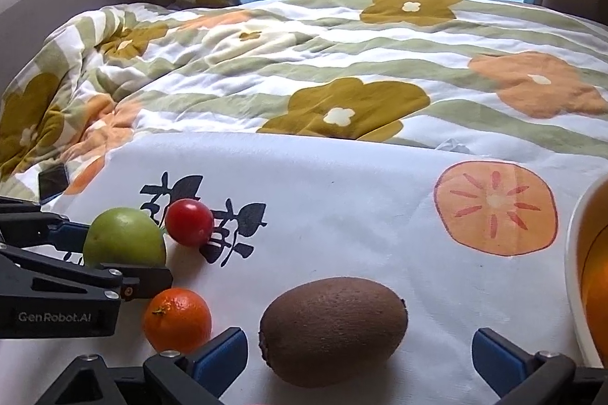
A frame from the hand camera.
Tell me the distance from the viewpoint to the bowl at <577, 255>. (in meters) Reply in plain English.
From the viewpoint of this photo, the bowl at <577, 255> is 0.160 m away.

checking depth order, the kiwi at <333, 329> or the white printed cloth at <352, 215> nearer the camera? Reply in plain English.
When the kiwi at <333, 329> and the white printed cloth at <352, 215> are compared by distance to the camera, the closer is the kiwi.

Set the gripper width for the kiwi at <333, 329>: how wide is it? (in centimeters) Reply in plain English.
The width across the kiwi at <333, 329> works out to 4.5 cm.

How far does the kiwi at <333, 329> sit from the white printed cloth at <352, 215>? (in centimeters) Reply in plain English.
The actual distance between the white printed cloth at <352, 215> and the kiwi at <333, 329> is close to 9.8 cm.

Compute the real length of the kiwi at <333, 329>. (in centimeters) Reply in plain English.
Lengthwise, the kiwi at <333, 329> comes in at around 6.6 cm.

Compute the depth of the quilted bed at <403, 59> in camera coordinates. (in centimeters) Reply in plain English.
The estimated depth of the quilted bed at <403, 59> from the camera is 70.9 cm.

